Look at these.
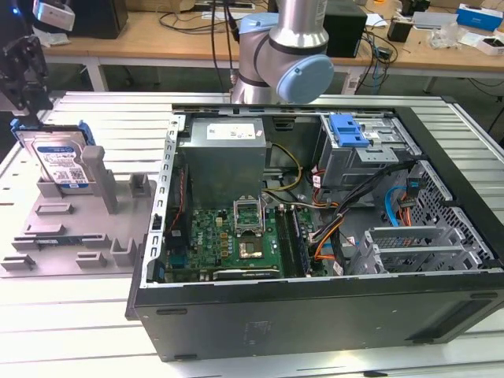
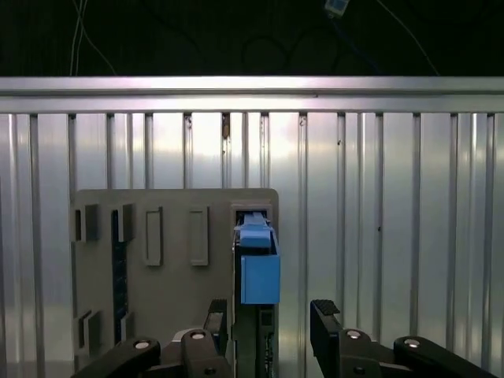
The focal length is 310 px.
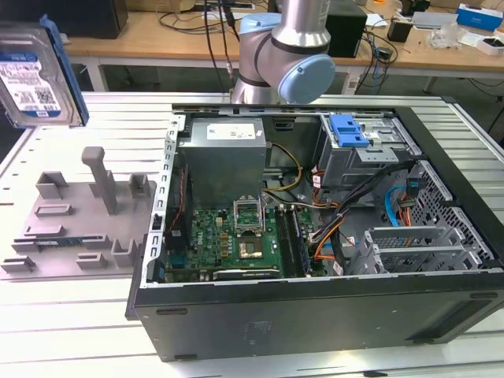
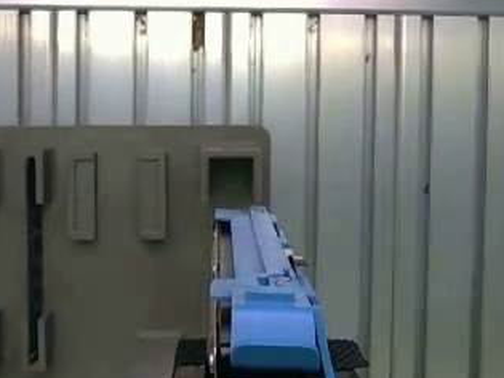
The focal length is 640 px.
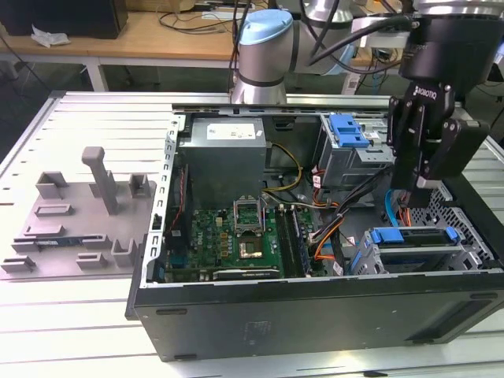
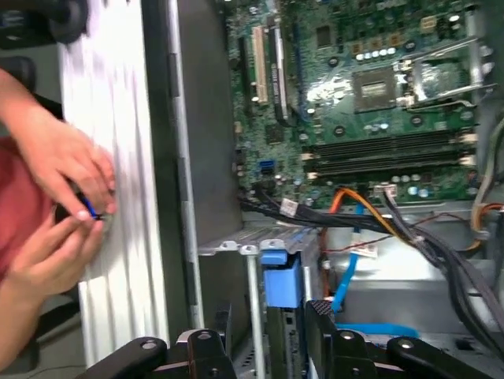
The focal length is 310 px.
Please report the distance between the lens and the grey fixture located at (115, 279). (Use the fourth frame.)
17 inches
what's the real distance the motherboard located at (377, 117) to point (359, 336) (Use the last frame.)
10 inches
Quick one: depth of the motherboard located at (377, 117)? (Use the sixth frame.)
13 inches
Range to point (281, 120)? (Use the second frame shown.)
13 inches
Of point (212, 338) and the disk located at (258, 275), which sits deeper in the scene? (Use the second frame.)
the disk located at (258, 275)
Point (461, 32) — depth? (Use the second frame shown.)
45 inches
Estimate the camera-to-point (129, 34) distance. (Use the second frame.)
44 inches
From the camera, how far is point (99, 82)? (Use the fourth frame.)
17 inches
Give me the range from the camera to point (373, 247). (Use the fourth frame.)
18 inches
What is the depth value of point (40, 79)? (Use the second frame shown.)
13 inches
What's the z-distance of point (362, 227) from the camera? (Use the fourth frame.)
18 inches
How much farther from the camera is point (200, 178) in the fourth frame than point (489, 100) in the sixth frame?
5 inches
